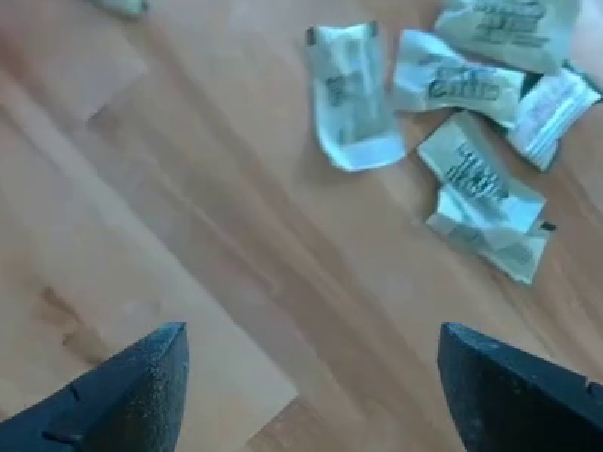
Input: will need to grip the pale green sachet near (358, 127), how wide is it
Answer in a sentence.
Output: I'd say 30 millimeters.
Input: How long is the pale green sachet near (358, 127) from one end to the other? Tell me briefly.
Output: 61 millimeters, roughly.
